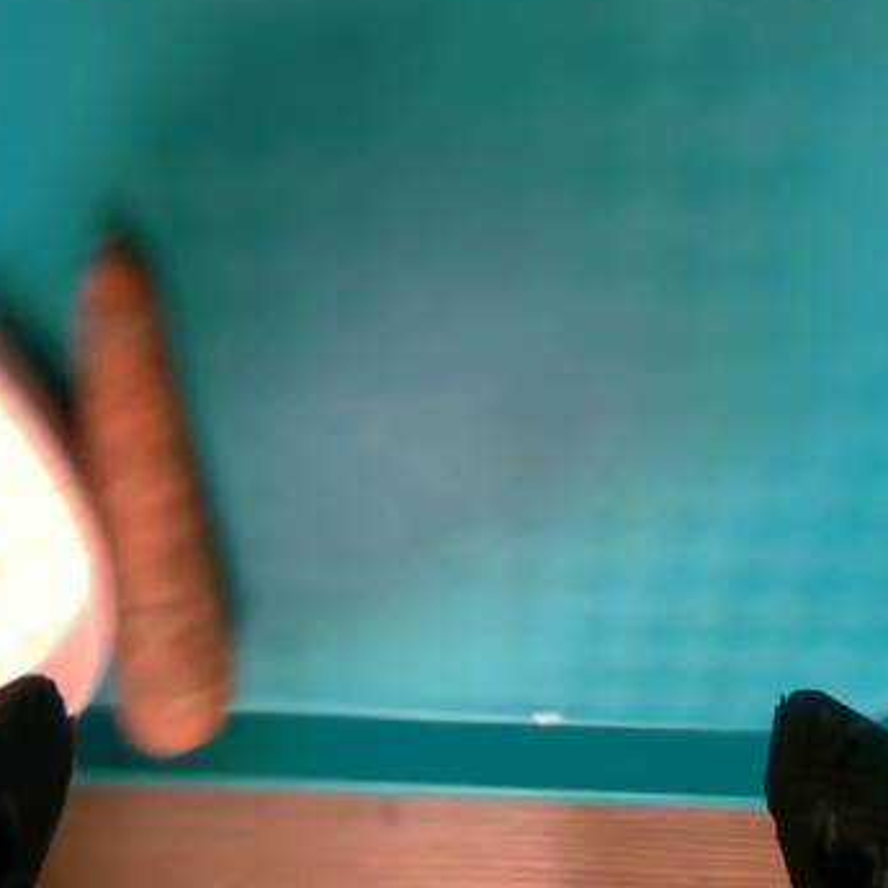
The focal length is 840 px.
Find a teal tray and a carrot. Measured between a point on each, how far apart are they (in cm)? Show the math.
Teal tray: at (703, 274), depth ≈ 15.7 cm
Carrot: at (171, 606), depth ≈ 18.5 cm
Difference across the image ≈ 12.8 cm
Depth difference = 18.5 - 15.7 = 2.8 cm
Total distance = √(difference across the image² + depth difference²) = √(12.8² + 2.8²) = 13.1 cm
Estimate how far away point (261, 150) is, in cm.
14.8
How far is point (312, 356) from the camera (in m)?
0.172
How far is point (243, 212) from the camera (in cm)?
15.5
